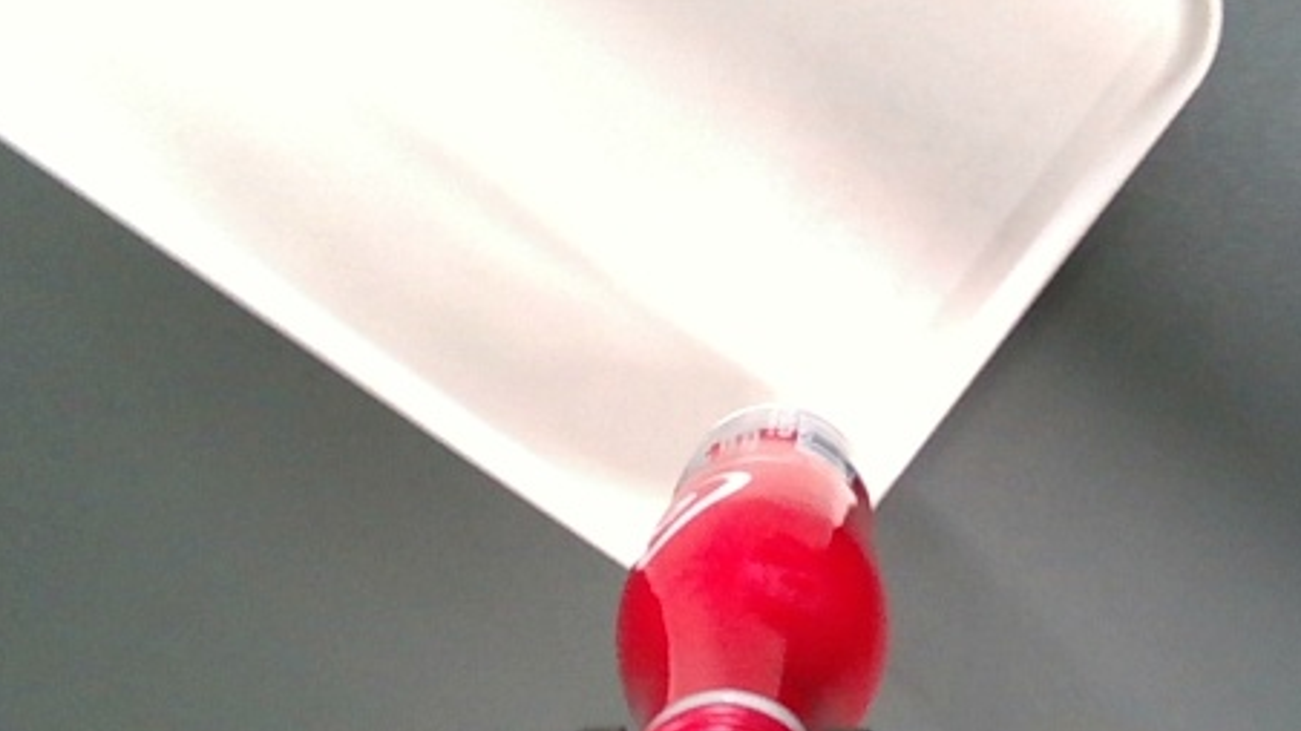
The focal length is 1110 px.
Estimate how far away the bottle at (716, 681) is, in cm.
17.9
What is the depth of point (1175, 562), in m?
0.374
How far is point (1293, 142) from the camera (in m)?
0.344
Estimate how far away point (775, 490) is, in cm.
19.1
